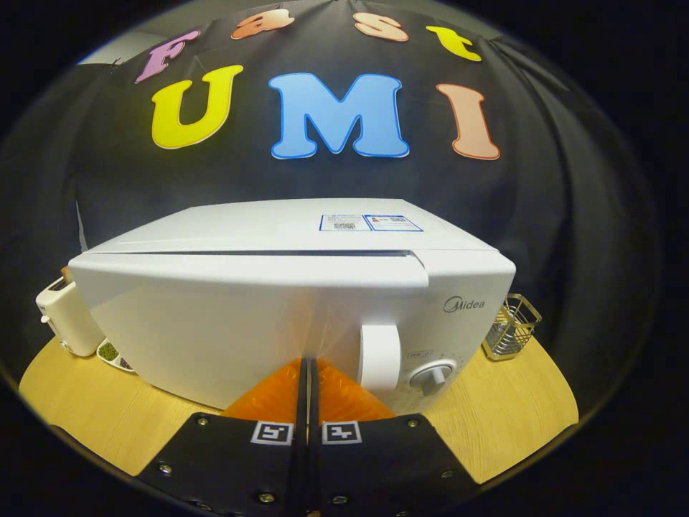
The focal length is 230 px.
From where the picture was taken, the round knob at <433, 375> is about 153 millimetres away.
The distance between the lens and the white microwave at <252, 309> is 122 millimetres.
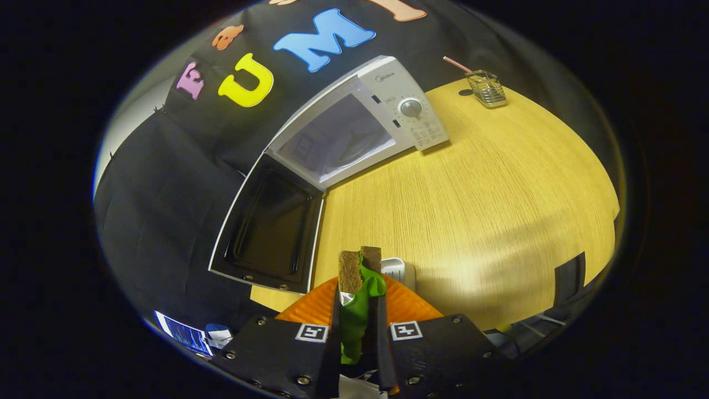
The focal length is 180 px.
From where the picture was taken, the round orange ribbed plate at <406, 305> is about 90 millimetres away.
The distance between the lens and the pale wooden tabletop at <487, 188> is 249 millimetres.
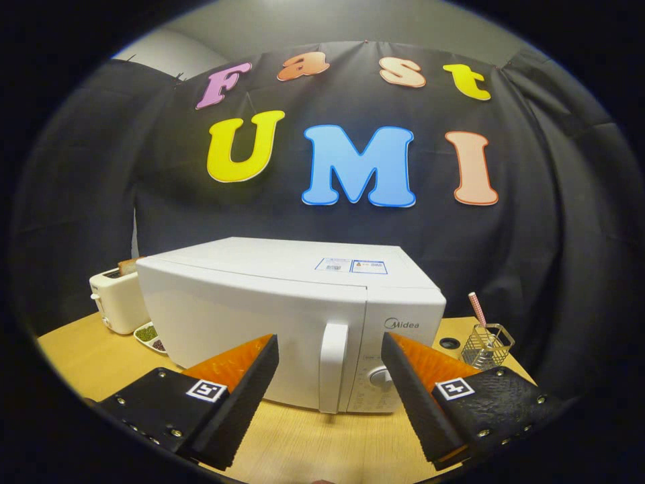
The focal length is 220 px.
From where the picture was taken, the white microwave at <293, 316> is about 179 millimetres away.
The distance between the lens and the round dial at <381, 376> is 175 millimetres.
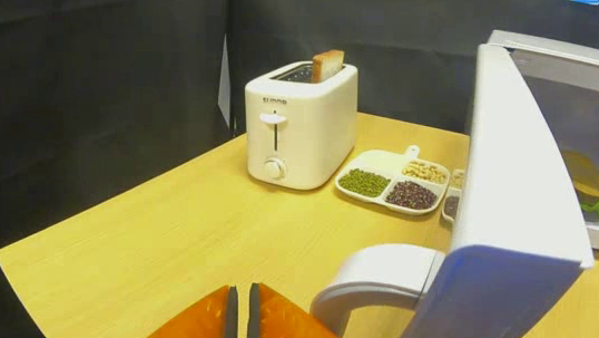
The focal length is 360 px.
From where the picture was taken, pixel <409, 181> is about 534 millimetres away.
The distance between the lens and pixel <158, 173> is 932 millimetres.
